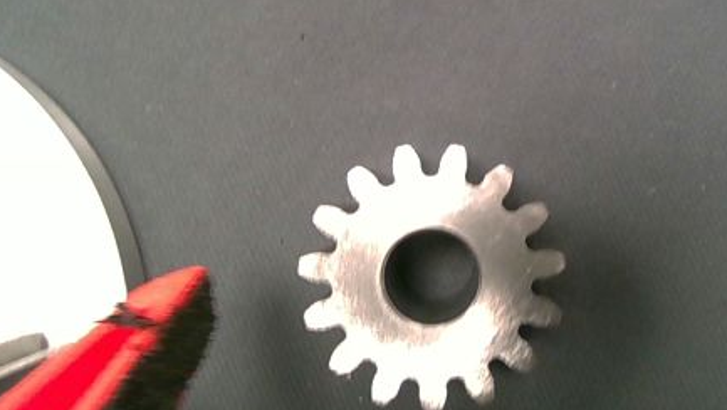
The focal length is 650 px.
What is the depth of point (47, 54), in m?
0.132
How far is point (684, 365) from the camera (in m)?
0.125
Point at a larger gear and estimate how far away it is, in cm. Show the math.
Pixel: (430, 355)
Endpoints: (308, 278), (534, 278)
Apparent span = 534 − 308 = 226 px
Actual span ≈ 3.6 cm
Depth = focal length × actual span / apparent span = 650 × 3.6 / 226 = 10.4 cm
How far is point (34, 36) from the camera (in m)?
0.132
